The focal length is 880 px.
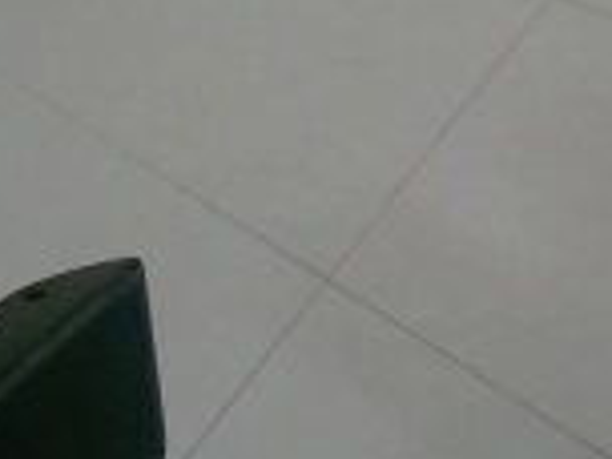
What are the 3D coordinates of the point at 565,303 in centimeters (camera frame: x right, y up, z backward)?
(5.4, -1.6, -17.8)

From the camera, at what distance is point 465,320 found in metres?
0.185

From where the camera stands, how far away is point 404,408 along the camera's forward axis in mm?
180

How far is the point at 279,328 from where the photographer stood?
199 millimetres

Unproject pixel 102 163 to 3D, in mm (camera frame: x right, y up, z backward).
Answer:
(-49, 17, -239)

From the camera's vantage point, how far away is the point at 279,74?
0.234 meters

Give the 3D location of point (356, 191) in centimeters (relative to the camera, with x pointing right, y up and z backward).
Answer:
(1.3, 0.9, -20.9)

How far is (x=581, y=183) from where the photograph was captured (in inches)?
7.46

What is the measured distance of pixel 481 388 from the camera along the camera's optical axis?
17.7 cm

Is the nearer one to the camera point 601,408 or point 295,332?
point 601,408

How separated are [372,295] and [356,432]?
0.100 ft

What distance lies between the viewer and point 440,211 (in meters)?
0.199

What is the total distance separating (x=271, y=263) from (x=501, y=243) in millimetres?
53

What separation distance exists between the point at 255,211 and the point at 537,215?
0.221ft

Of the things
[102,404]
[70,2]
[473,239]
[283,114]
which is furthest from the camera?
[70,2]

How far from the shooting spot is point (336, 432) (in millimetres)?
183

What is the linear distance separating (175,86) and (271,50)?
0.027 metres

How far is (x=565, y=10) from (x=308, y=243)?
87 millimetres

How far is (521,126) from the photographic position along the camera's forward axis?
0.662 feet

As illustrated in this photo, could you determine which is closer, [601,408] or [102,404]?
[102,404]

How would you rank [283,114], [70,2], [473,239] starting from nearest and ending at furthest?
[473,239] < [283,114] < [70,2]

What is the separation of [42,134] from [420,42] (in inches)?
4.03
